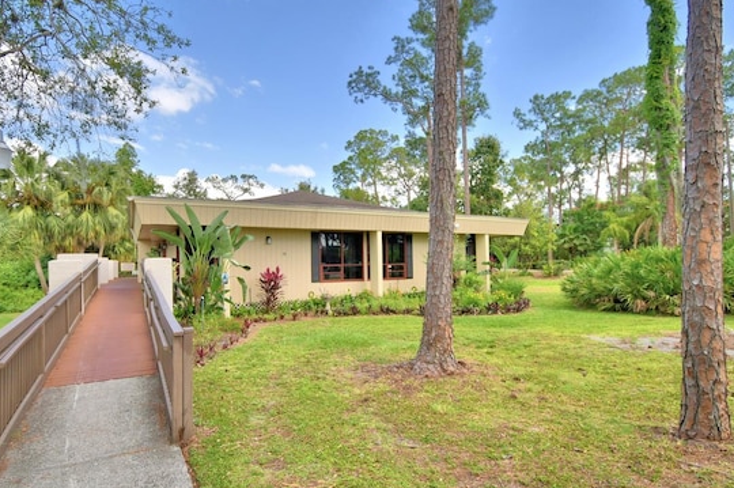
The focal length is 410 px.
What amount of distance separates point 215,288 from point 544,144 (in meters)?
35.6

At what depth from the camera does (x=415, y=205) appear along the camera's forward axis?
32800 millimetres

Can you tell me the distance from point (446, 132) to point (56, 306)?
209 inches

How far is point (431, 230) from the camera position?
5.38 m

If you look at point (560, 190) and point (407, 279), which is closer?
point (407, 279)

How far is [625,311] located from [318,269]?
8817mm

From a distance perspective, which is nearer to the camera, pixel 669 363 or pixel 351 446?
pixel 351 446

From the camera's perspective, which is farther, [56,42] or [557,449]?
[56,42]

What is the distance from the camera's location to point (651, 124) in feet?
50.7

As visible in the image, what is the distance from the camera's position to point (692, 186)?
3.29 m

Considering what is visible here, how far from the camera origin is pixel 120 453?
3055 mm

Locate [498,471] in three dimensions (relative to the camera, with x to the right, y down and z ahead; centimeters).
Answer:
(92, 160, 289)

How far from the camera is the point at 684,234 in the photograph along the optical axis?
3390 mm

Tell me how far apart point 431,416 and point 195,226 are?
627 cm

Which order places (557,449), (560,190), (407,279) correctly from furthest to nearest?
(560,190) > (407,279) > (557,449)

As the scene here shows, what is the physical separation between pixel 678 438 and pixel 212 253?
773 cm

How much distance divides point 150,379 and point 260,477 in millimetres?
2477

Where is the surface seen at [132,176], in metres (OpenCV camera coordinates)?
(-13.67, -3.93, 23.42)

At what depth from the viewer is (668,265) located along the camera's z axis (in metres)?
11.4

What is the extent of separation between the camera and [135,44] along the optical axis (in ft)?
21.4

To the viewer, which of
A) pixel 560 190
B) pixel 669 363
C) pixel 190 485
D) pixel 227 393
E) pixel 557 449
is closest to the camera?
pixel 190 485

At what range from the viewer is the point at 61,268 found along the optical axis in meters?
8.24

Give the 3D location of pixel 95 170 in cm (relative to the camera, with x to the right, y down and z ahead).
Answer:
(-531, -143, 784)
